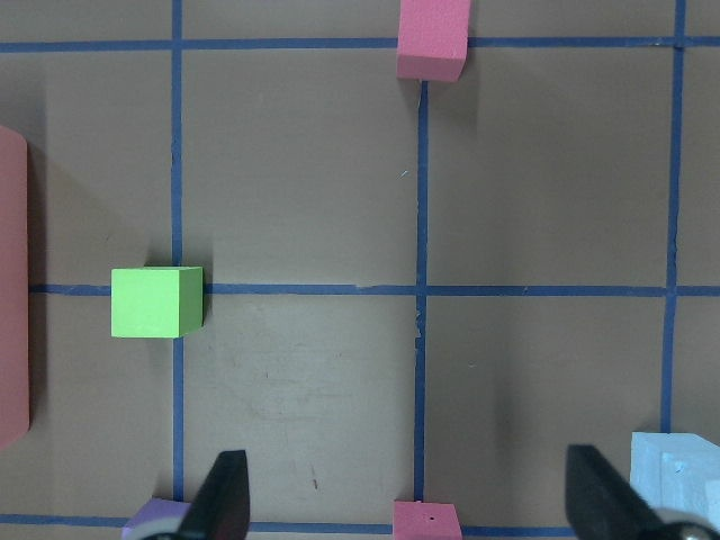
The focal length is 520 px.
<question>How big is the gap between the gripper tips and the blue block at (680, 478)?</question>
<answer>~39.6 cm</answer>
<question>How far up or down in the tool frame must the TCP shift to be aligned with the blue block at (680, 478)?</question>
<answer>14.8 cm down</answer>
